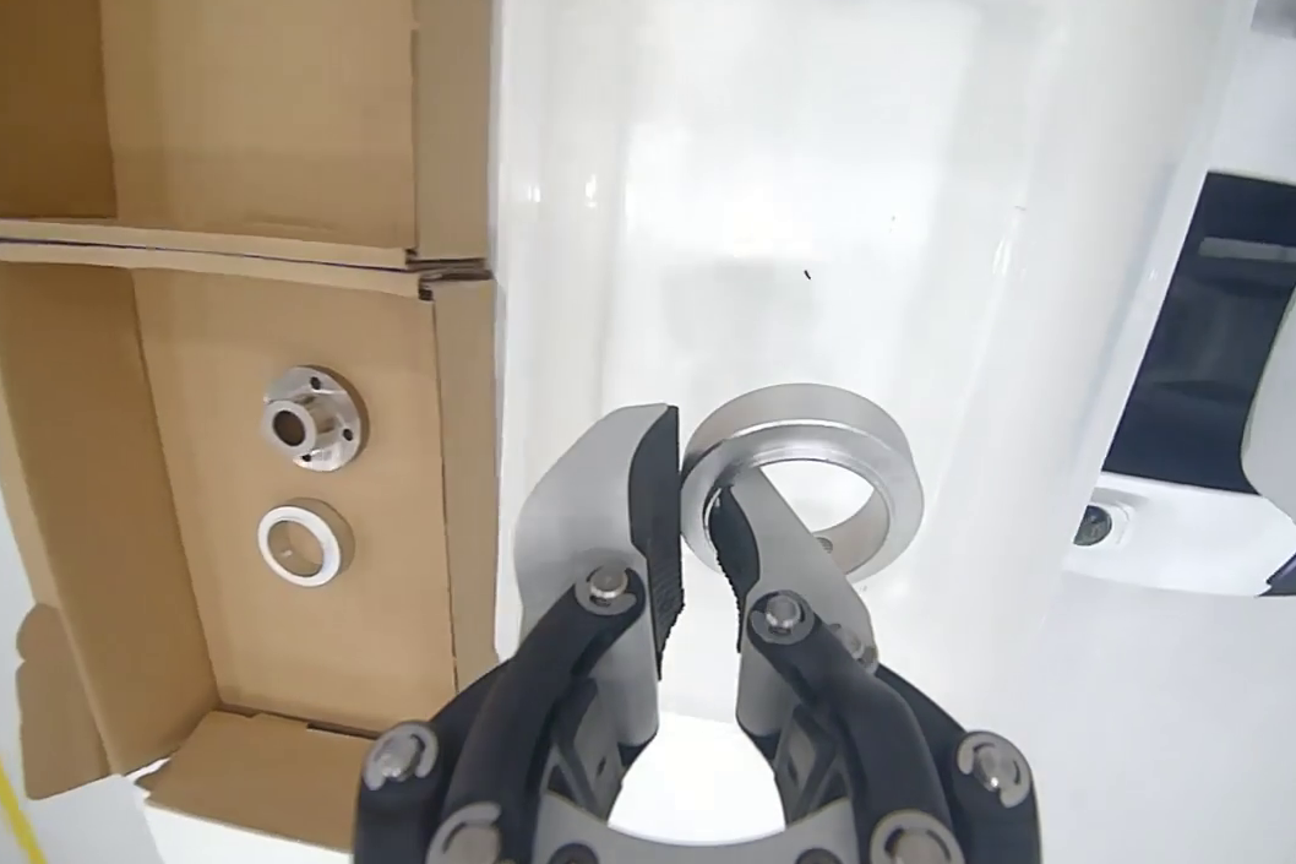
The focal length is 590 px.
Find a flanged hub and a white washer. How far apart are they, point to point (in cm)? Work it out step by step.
Flanged hub: at (310, 418), depth ~ 28.5 cm
White washer: at (305, 545), depth ~ 33.5 cm
Gap across the image ~ 7.9 cm
Depth gap = 33.5 - 28.5 = 5.0 cm
Total distance = sqrt(gap across the image**2 + depth gap**2) = sqrt(7.9**2 + 5.0**2) = 9.3 cm
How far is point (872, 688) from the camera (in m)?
0.077
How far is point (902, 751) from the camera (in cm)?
6.9
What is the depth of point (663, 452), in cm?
11.4
